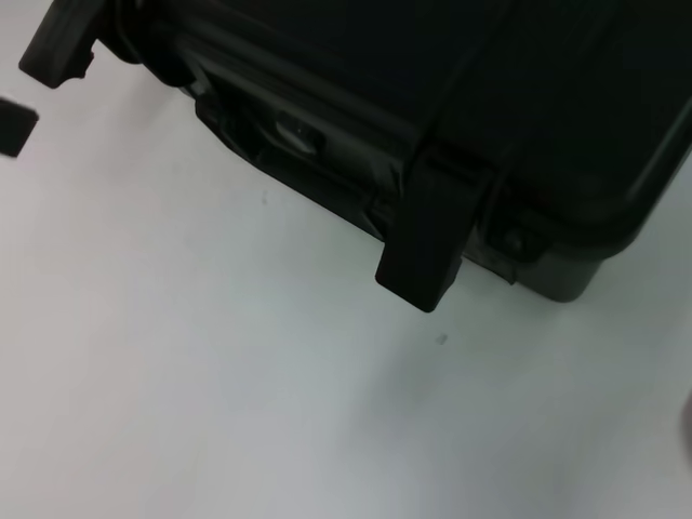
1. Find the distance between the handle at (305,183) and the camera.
32.7 centimetres.
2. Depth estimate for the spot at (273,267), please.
33.6 centimetres.
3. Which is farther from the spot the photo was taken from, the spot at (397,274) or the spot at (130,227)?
The spot at (130,227).
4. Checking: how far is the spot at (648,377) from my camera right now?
28.4 centimetres.
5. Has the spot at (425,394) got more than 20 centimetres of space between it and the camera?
Yep.
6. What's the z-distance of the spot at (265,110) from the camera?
28.3 centimetres.
